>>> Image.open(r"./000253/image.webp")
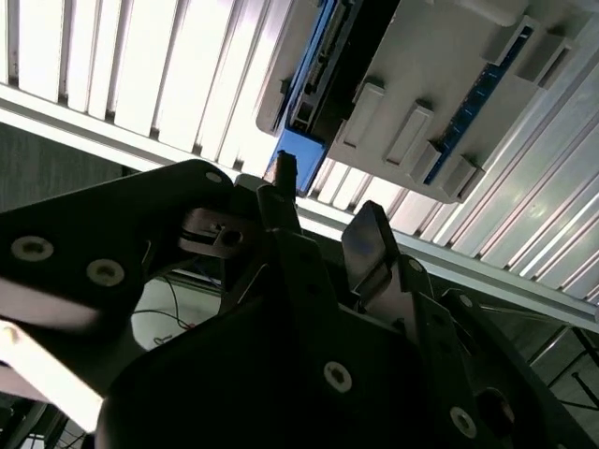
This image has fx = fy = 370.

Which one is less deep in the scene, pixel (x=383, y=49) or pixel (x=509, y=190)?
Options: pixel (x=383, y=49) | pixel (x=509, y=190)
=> pixel (x=383, y=49)
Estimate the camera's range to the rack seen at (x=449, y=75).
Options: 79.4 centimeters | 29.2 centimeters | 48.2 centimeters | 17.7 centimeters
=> 29.2 centimeters
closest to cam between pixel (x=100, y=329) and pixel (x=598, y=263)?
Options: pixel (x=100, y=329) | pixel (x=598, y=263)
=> pixel (x=100, y=329)
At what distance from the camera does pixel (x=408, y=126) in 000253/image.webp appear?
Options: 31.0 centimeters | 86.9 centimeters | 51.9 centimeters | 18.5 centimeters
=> 31.0 centimeters
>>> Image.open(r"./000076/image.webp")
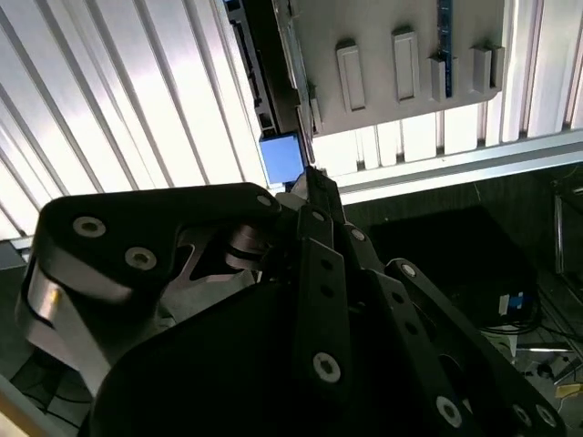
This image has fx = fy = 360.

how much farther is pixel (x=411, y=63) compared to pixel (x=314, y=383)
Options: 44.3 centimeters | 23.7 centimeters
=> 23.7 centimeters
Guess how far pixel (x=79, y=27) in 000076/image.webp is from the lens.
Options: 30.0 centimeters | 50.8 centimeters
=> 30.0 centimeters
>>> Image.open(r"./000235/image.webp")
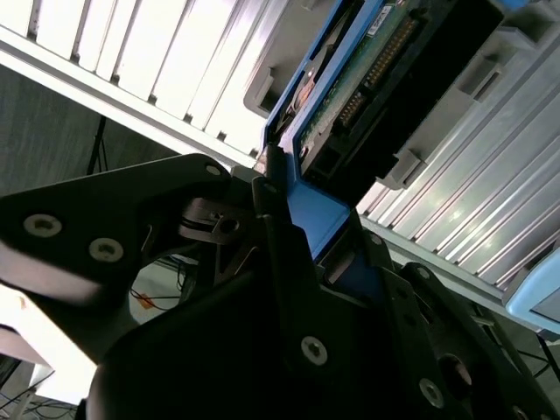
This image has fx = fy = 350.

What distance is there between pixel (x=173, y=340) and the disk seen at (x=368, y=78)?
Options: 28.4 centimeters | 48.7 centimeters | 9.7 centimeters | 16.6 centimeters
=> 9.7 centimeters
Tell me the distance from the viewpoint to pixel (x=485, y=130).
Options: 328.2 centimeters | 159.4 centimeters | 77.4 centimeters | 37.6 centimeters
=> 37.6 centimeters
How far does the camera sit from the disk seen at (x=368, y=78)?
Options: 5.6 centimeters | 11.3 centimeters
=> 11.3 centimeters
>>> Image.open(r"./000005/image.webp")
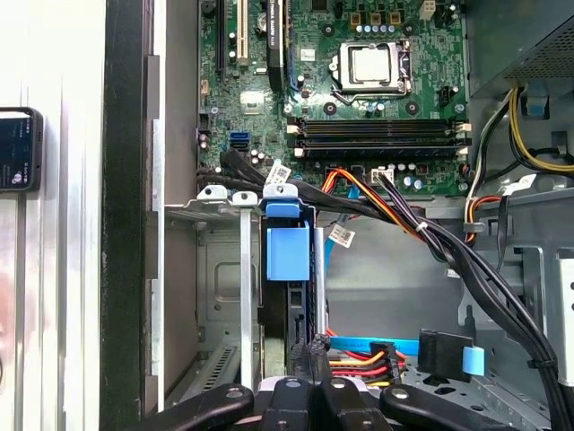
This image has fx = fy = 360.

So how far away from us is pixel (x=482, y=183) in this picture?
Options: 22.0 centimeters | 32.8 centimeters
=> 32.8 centimeters
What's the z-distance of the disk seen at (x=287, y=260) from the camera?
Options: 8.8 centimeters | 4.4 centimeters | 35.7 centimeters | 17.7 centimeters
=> 17.7 centimeters
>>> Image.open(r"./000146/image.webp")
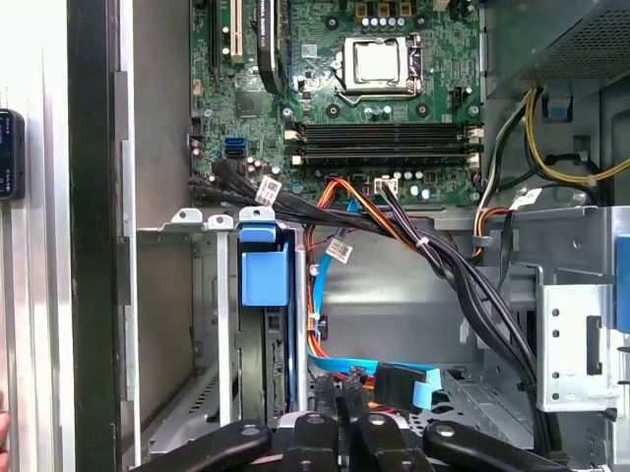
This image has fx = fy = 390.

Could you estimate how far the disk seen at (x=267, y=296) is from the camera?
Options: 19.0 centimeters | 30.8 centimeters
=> 19.0 centimeters
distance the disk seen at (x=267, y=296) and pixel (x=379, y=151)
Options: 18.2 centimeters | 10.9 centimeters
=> 18.2 centimeters
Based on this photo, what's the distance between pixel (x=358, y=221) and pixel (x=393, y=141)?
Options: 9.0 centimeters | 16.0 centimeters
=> 9.0 centimeters
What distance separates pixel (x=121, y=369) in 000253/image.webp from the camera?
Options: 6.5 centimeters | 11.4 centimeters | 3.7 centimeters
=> 6.5 centimeters
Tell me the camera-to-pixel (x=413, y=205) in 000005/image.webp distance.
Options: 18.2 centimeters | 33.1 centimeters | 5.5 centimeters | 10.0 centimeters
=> 33.1 centimeters
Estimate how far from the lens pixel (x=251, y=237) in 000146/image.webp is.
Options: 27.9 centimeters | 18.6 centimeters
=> 18.6 centimeters
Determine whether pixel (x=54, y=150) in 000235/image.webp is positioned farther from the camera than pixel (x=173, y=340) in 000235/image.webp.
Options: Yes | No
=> Yes
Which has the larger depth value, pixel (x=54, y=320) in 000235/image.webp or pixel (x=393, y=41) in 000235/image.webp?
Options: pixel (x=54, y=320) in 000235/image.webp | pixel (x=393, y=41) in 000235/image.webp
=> pixel (x=393, y=41) in 000235/image.webp
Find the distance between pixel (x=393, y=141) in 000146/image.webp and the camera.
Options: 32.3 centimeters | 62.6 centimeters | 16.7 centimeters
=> 32.3 centimeters
